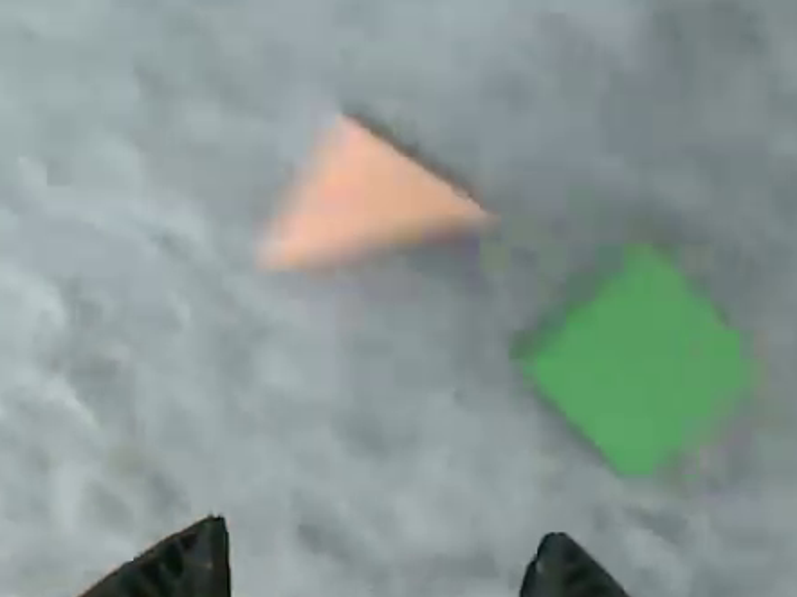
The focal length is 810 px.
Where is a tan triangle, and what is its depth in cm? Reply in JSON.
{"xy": [363, 199], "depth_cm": 17.0}
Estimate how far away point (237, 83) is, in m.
0.17
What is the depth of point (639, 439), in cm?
17.6
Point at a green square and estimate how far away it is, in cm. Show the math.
Position in the image: (644, 367)
Opposite edges: (579, 428), (708, 302)
Size in pixels = √((708 - 579)² + (428 - 302)²) = 180 px
Real size ≈ 3.7 cm
Distance from the camera = focal length × real size / size in pixels = 810 × 3.7 / 180 = 16.6 cm
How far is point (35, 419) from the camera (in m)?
0.18
